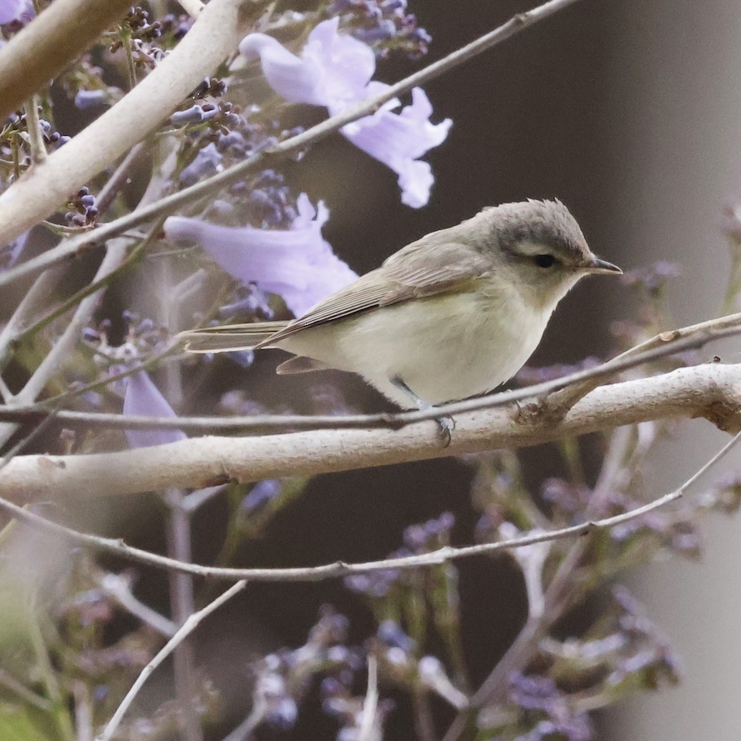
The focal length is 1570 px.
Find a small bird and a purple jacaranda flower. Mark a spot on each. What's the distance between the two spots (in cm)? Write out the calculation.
Small bird: at (436, 308), depth ≈ 47.2 cm
Purple jacaranda flower: at (348, 85), depth ≈ 36.2 cm
Difference across the image ≈ 5.3 cm
Depth difference = 47.2 - 36.2 = 11.0 cm
Distance = √(difference across the image² + depth difference²) = √(5.3² + 11.0²) = 12.2 cm
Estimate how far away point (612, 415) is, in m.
0.373
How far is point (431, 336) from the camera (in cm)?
46.6
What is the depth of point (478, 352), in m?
0.461
